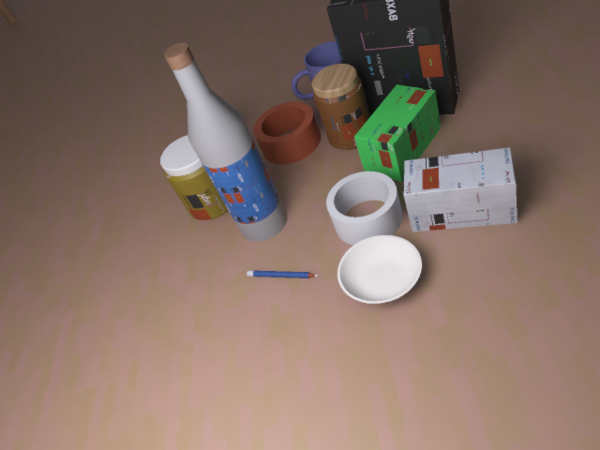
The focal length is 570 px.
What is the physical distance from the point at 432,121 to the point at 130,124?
0.641 m

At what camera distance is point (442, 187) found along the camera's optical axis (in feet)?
2.306

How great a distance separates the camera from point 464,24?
1.059m

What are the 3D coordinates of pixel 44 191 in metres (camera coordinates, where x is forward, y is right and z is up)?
(1.106, -0.497, 0.065)

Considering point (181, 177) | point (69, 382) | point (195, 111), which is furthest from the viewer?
point (181, 177)

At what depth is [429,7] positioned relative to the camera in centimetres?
77.5

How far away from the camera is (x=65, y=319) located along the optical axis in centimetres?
85.2

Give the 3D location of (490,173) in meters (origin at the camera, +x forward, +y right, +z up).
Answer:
(0.694, 0.233, 0.062)

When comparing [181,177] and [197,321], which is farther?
[181,177]

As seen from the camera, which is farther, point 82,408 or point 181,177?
point 181,177

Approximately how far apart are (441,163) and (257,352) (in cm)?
33.4

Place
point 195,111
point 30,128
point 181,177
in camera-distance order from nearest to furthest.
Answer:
point 195,111 < point 181,177 < point 30,128

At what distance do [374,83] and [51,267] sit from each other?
60.9cm

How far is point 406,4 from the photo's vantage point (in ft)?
2.567

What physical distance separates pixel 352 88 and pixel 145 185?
16.43 inches

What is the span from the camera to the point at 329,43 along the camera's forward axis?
1.000 metres

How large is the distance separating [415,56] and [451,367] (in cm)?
45.9

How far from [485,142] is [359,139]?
0.618 feet

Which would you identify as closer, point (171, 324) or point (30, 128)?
point (171, 324)

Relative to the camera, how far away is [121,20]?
1.579 m

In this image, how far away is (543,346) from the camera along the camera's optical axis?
607 mm

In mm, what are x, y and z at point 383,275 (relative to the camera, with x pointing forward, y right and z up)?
(727, 107, -64)

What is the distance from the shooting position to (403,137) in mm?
800
